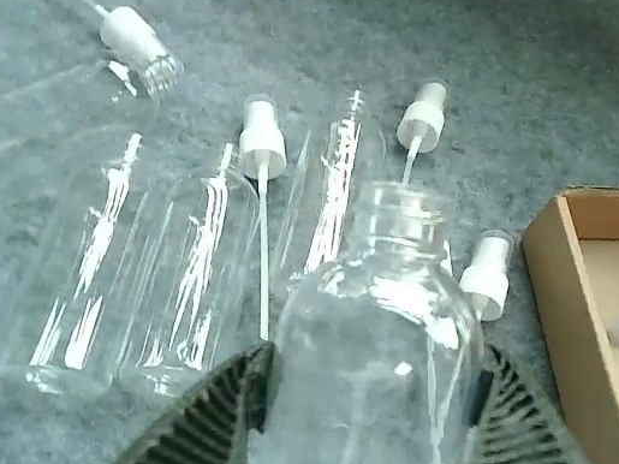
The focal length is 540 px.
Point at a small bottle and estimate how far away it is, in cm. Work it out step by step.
Pixel: (188, 315)
Endpoints: (154, 260), (243, 284)
Apparent size = sqrt((243 - 154)**2 + (284 - 260)**2) = 92 px
Physical size ~ 4.1 cm
Distance from the camera = focal length * physical size / apparent size = 540 * 4.1 / 92 = 24.1 cm
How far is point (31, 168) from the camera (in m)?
0.25
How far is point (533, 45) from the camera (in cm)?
35.4
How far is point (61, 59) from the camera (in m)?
0.28
